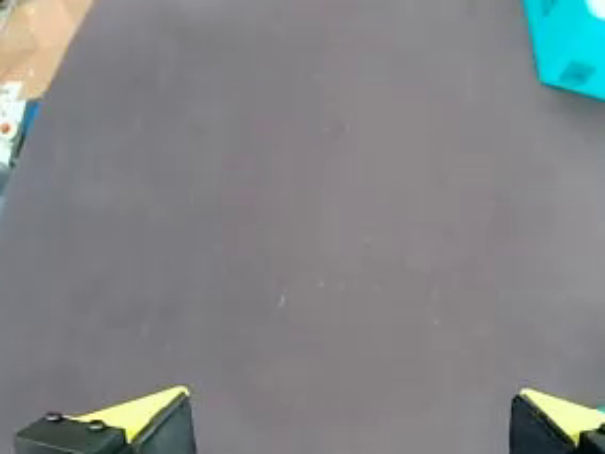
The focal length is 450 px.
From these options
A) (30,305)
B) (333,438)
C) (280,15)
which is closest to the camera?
(333,438)

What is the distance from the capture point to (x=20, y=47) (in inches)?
59.87

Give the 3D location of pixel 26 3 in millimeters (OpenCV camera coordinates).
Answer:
(-1327, -1035, 1623)

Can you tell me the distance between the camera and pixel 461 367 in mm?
392

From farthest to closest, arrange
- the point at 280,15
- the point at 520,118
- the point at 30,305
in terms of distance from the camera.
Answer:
the point at 280,15 → the point at 520,118 → the point at 30,305

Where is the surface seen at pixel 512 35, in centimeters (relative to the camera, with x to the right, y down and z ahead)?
(28.7, -27.3, 53.8)

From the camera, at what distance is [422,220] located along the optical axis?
0.443m

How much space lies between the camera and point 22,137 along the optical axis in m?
0.963

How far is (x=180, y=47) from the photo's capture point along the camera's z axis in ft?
1.715

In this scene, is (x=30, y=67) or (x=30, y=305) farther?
(x=30, y=67)

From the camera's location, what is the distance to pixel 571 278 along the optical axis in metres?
0.420

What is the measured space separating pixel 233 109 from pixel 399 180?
19.9 centimetres

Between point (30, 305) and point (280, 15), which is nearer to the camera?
point (30, 305)

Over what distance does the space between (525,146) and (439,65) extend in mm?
146

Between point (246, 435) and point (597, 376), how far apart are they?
1.199ft

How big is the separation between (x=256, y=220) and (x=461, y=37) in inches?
14.32

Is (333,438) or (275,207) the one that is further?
(275,207)

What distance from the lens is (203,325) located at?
409 millimetres

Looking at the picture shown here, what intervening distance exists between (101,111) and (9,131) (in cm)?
67.3

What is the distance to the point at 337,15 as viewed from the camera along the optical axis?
0.540 meters

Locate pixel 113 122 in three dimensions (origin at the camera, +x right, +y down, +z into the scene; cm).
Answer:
(-22.3, -12.1, 48.5)

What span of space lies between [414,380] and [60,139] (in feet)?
1.560

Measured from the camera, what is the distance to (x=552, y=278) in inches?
16.56
